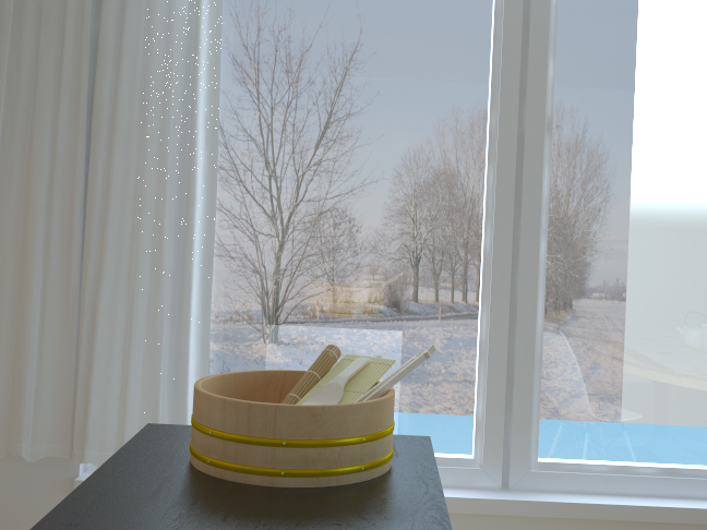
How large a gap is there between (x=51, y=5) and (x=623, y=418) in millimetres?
2270

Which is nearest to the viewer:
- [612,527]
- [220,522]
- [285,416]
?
[220,522]

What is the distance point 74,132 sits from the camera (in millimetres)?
3030

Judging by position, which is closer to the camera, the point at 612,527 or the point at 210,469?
the point at 210,469

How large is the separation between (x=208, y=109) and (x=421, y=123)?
0.69m

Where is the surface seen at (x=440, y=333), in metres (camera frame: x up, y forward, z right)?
(-0.22, 3.20, 0.29)

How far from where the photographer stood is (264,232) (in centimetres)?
320

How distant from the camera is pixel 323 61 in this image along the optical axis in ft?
10.4

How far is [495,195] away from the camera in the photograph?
3.14 m

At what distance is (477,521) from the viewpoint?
3134mm

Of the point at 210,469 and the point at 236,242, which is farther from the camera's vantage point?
the point at 236,242

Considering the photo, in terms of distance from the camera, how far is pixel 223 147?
319 cm

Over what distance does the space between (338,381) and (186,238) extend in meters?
1.26

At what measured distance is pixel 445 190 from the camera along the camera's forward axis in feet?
10.4

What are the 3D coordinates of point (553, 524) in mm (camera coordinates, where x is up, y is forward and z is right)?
(-823, 3128, 640)

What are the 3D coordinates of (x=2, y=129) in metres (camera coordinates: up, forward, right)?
(0.43, 3.05, -1.10)

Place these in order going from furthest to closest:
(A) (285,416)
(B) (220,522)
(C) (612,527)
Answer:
(C) (612,527)
(A) (285,416)
(B) (220,522)

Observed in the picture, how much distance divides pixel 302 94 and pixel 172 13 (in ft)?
1.60

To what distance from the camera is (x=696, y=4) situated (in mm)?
3123

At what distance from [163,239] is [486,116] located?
1.12 m

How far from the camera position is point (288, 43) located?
10.4ft

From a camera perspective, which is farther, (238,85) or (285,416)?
(238,85)

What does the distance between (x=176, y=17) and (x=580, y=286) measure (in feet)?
5.14
